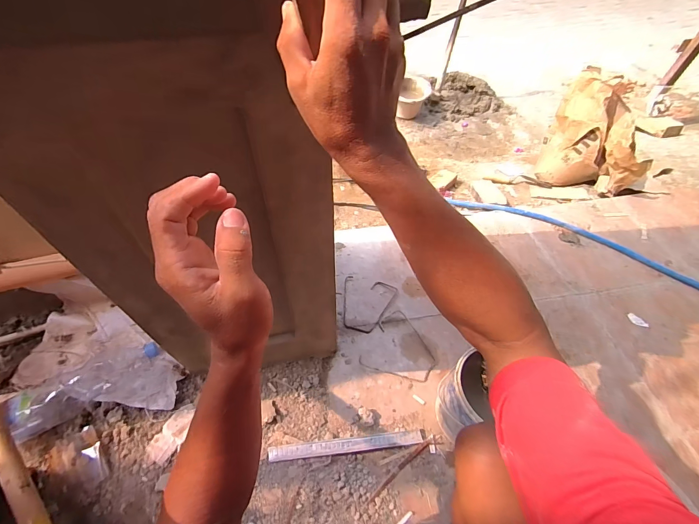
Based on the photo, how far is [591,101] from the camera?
1257 mm

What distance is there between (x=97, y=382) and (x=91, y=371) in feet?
0.089

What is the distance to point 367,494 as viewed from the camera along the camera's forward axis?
0.657 m

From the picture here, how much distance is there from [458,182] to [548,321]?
728mm

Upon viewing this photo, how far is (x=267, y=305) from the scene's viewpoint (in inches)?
9.03

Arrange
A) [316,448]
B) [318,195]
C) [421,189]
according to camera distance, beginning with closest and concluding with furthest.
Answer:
[421,189] → [318,195] → [316,448]

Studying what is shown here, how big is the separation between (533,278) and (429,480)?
0.661 m

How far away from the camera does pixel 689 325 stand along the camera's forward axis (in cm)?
91.9

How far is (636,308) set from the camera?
37.31 inches

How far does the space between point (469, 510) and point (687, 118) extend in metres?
2.388

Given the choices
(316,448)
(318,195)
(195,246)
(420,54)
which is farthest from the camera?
(420,54)

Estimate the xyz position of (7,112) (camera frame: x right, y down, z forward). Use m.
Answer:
(-0.303, -0.132, 0.287)

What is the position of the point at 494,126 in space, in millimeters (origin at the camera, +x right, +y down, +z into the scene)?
(819, -768, 1915)

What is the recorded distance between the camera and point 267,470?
639 mm

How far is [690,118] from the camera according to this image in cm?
178.7

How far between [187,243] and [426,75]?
2.122 m

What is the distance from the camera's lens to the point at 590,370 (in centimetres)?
83.6

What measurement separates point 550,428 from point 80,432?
2.593ft

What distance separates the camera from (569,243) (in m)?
1.112

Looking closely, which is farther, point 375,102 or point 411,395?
point 411,395

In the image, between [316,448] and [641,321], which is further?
[641,321]

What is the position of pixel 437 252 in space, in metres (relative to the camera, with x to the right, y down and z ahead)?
(0.076, -0.008, 0.290)

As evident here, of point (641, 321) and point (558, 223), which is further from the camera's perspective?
point (558, 223)
